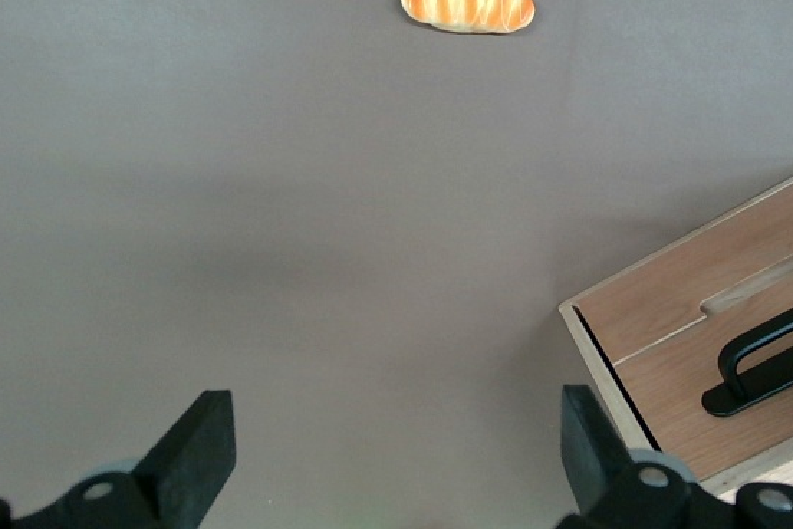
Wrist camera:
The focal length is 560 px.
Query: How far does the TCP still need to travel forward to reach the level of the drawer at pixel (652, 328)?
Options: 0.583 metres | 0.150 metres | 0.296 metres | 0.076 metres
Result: 0.296 metres
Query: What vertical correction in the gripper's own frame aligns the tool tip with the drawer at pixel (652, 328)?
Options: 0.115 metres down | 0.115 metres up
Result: 0.115 metres down
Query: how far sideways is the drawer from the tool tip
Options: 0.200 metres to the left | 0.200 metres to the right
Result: 0.200 metres to the right
